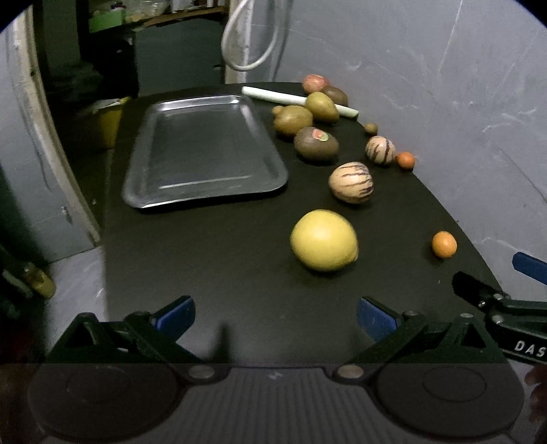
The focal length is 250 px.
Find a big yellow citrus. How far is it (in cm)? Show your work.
Location: (324, 240)
Edge pixels: (309, 212), (338, 270)
Size in the image = sqrt((338 - 309)^2 + (270 - 212)^2) = 65 px
Physical size ≈ 6.0 cm
Distance from the camera = focal length * physical size / size in the image = 250 * 6.0 / 65 = 23.1 cm
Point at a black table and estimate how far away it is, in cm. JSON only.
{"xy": [222, 273], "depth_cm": 23.8}
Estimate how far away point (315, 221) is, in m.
0.22
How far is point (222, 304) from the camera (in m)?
0.22
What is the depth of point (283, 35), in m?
0.62
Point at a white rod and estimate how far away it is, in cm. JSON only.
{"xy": [297, 100], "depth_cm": 46.8}
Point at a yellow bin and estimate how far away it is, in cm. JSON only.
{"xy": [109, 120], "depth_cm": 128.7}
